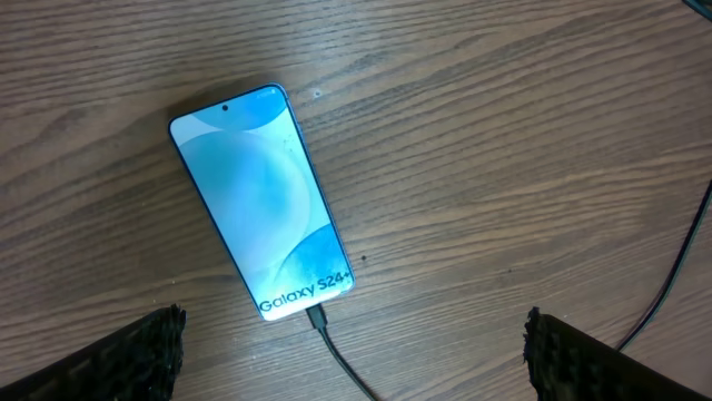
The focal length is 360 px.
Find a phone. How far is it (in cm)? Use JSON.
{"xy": [238, 140], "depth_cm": 22.6}
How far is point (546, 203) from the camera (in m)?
0.301
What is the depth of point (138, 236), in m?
0.240
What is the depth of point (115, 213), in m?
0.233
